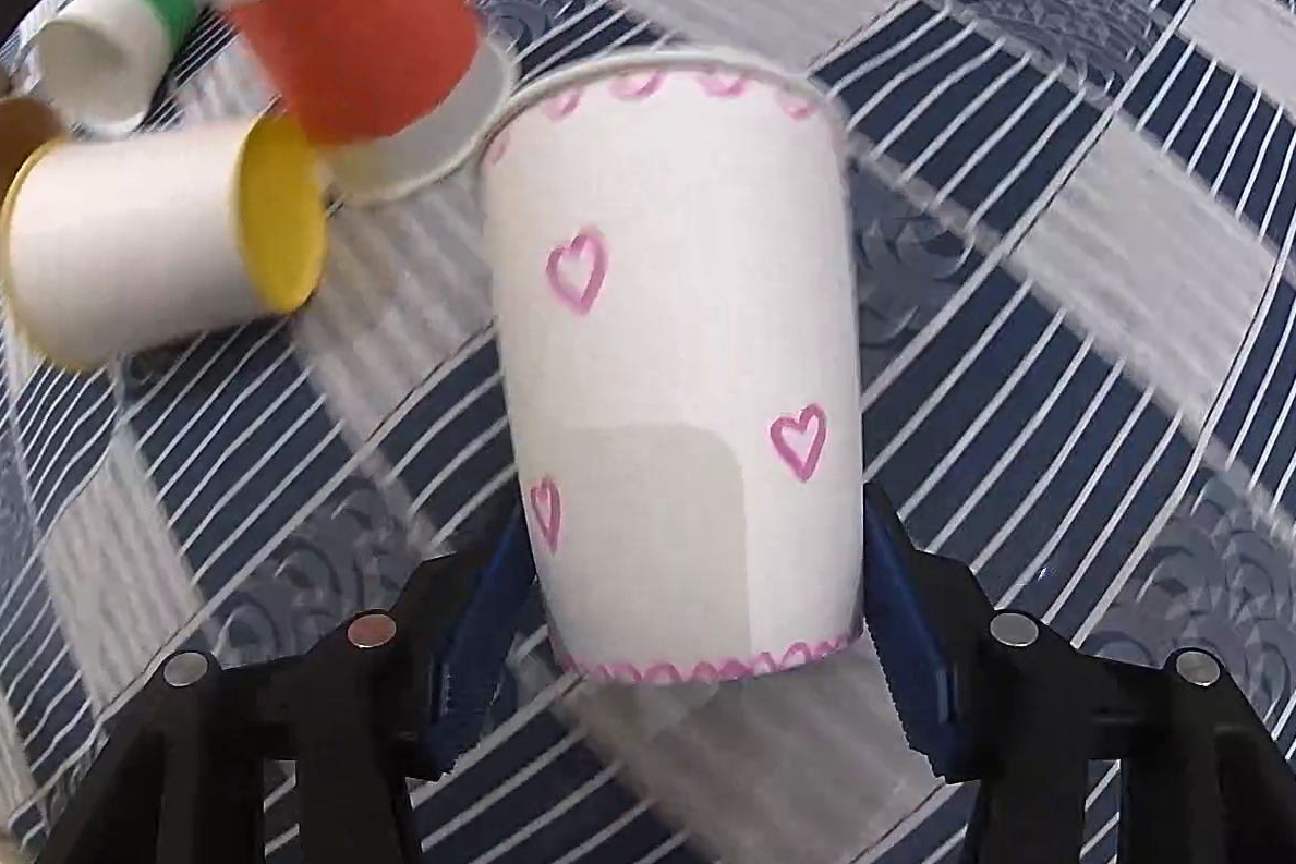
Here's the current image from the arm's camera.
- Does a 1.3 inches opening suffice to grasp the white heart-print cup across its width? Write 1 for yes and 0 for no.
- 0
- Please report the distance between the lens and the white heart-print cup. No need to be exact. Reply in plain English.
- The camera is 4 inches from the white heart-print cup.
